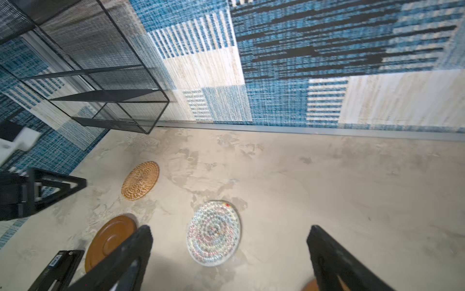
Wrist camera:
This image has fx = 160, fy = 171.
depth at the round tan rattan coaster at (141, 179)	44.1 centimetres
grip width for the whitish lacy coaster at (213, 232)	10.3 centimetres
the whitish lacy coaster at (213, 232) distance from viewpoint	30.2 centimetres
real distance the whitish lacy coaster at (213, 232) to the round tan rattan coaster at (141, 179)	25.9 centimetres
